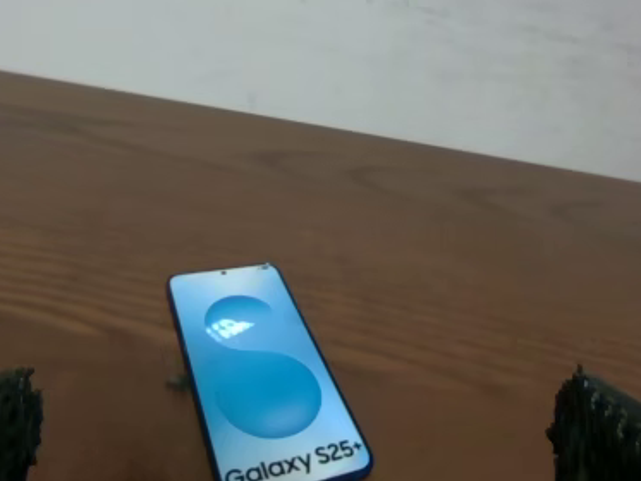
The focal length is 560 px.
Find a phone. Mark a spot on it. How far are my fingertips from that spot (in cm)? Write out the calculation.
Where the fingertips would meet: pixel (296, 404), depth ≈ 9.5 cm
Phone: pixel (287, 447), depth ≈ 26.4 cm
Forward = object depth - fingertip depth = 26.4 - 9.5 = 16.9 cm
Right of the fingertips ≈ -0.6 cm
Down from the fingertips ≈ 8.0 cm
Distance = sqrt(forward^2 + right^2 + down^2) = sqrt(16.9^2 + (-0.6)^2 + 8.0^2) = 18.7 cm
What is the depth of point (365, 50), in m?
0.58
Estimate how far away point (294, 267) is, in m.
0.40
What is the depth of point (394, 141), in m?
0.62
